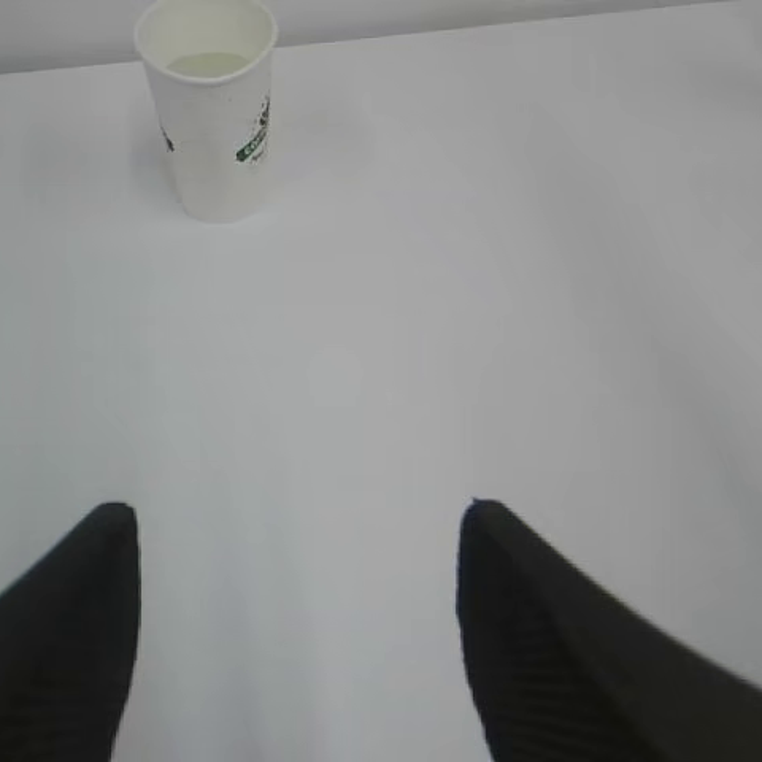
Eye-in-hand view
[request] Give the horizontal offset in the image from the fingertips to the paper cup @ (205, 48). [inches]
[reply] left 2.1
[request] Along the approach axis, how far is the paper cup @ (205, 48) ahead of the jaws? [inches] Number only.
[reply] 16.3
